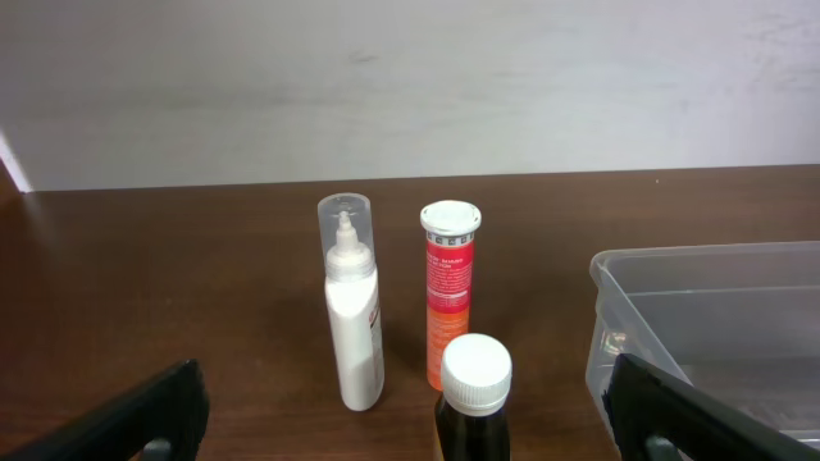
Q: In a mirrored copy of this image, which would be further left, the dark bottle at (x=477, y=364) or the white bottle at (x=351, y=282)?
A: the dark bottle
Q: After mirroring the image horizontally, which of the two has the smaller x coordinate, the dark bottle at (x=477, y=364) or the white bottle at (x=351, y=282)?
A: the dark bottle
Q: Compared with the dark bottle at (x=477, y=364), does the white bottle at (x=351, y=282) have more room between it and the photo's bottom edge?
A: yes
